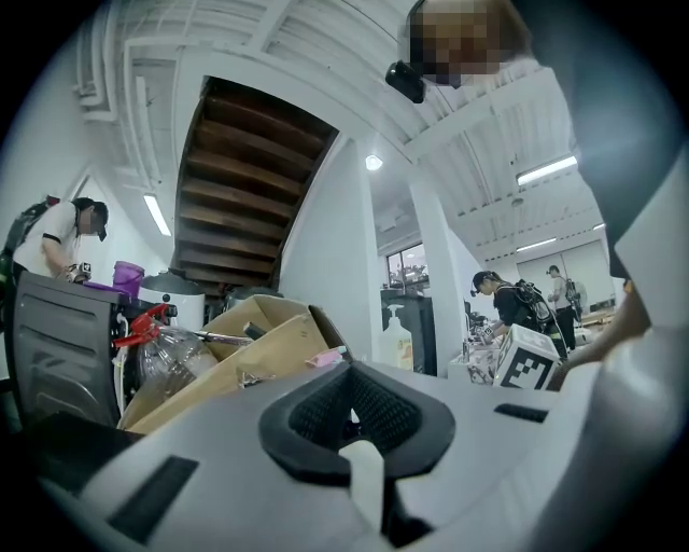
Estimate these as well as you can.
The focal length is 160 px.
Question: How far is the spot at (x=449, y=169) from me, looking through this camera? Measure in metres.
Answer: 1.70 meters

Question: Order the spot at (x=417, y=316) and the spot at (x=257, y=305) by distance to the camera: which is closest?
Answer: the spot at (x=257, y=305)

Question: Which one is more in the foreground, the spot at (x=292, y=230) or the spot at (x=276, y=191)?
Answer: the spot at (x=276, y=191)

Question: Estimate the distance that separates the spot at (x=291, y=149) and the spot at (x=292, y=230). Measure in metres.
Answer: 0.96 meters

